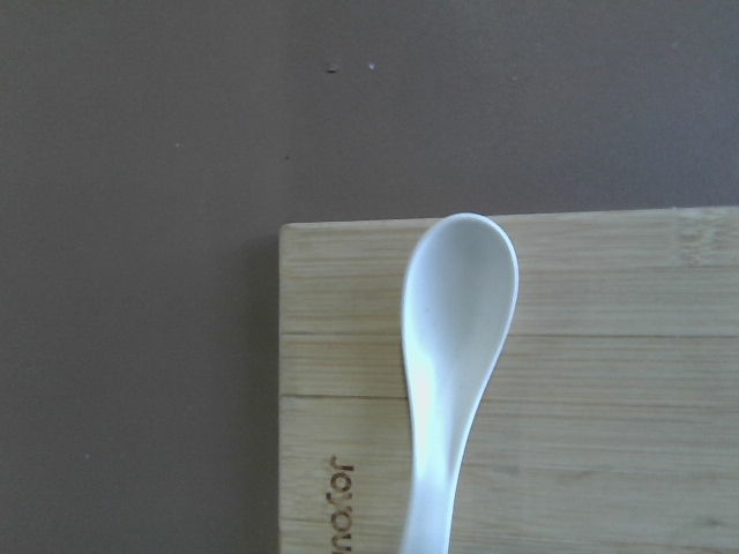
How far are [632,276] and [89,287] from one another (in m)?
0.217

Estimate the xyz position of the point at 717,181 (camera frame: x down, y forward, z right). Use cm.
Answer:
(-3.3, 18.8, 12.2)

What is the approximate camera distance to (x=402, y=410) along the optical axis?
18.8cm

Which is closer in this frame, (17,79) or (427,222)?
(427,222)

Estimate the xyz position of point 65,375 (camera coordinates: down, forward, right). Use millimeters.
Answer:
(44, 234, -134)

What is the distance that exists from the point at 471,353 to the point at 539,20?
0.128 metres

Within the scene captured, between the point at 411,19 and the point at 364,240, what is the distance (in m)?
0.092

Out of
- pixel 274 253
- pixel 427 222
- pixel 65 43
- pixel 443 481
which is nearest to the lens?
pixel 443 481

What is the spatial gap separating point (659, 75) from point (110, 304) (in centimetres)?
23.6

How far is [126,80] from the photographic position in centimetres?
23.2

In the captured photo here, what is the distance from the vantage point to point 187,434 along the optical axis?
22.2 centimetres

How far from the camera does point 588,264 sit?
0.179m

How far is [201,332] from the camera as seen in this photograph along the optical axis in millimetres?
222

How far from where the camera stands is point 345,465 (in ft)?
0.625

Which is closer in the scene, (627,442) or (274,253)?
(627,442)

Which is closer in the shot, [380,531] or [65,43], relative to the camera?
[380,531]

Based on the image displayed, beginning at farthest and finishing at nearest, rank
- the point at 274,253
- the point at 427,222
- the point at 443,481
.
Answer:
the point at 274,253, the point at 427,222, the point at 443,481

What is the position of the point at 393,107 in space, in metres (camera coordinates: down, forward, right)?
(-0.066, 0.210, 0.009)

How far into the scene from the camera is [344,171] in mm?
213

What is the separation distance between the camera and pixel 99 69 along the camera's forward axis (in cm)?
23.5

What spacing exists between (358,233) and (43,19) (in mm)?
183

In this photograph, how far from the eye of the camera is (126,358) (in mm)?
229

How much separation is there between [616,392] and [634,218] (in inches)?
2.28
